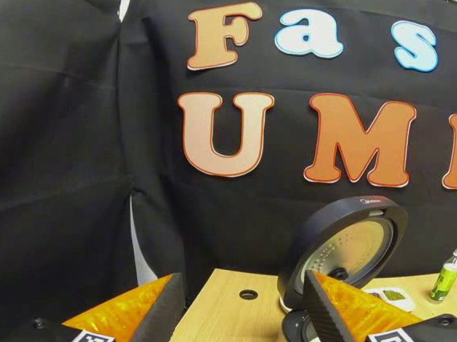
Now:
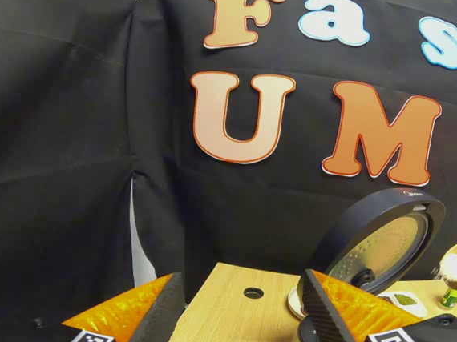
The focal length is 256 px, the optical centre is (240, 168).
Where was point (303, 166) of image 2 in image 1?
[287, 176]
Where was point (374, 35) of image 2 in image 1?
[347, 45]
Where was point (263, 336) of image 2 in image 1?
[257, 333]
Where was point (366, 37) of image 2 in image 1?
[339, 48]
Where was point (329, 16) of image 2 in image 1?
[304, 30]
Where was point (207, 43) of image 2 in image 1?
[190, 65]
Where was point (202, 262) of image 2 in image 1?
[201, 269]
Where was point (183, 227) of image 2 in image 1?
[181, 238]
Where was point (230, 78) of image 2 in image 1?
[214, 98]
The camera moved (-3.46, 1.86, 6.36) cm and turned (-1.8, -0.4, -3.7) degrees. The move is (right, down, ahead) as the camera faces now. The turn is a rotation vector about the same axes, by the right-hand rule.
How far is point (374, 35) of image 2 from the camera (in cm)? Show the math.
Same point in image 1: (347, 45)
Lens distortion: too large to triangulate
Depth: about 61.8 cm
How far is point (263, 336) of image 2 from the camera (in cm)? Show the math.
Same point in image 1: (257, 333)
Lens distortion: too large to triangulate
Depth: about 46.1 cm
